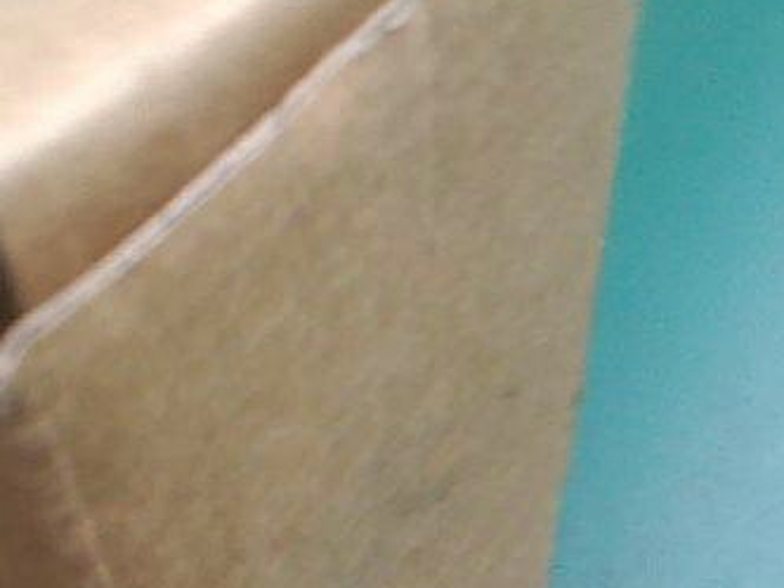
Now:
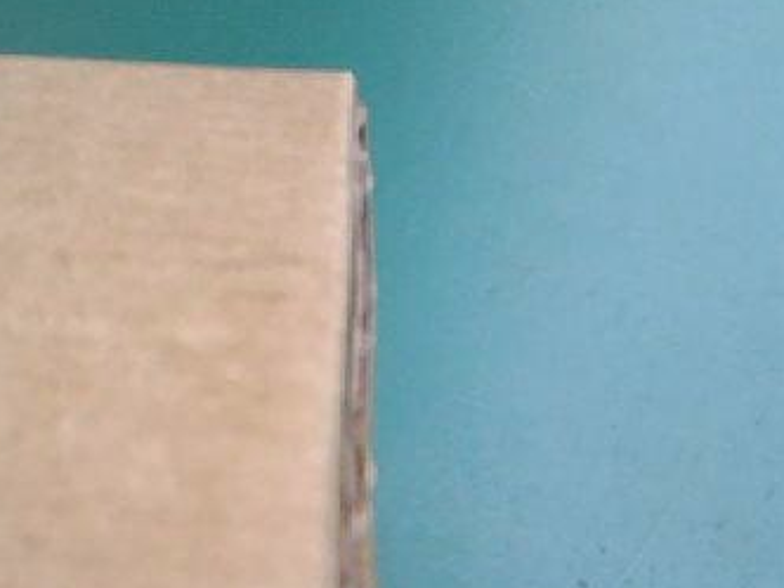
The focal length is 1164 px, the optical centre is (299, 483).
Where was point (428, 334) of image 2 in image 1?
[754, 266]
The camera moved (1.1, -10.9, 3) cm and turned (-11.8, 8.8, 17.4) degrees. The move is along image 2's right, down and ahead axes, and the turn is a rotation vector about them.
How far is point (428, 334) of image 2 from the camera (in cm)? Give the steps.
Match in image 1: (754, 266)
Lens distortion: small
Corrected for the turn = (754, 266) rotated by (11.8, -8.8, -17.4) degrees = (462, -84)
Shift in y = -84 - 334 = -418 px
Pixels from centre = -84 - 483 = -567 px
Depth = (focal length * move down - pixels from centre * move ahead) / shift = (1164 * (-10.9) - (-567) * 3) / (-418) = (-12687.6 - (-1701)) / (-418) = -10986.6 / (-418) = 26.3 cm
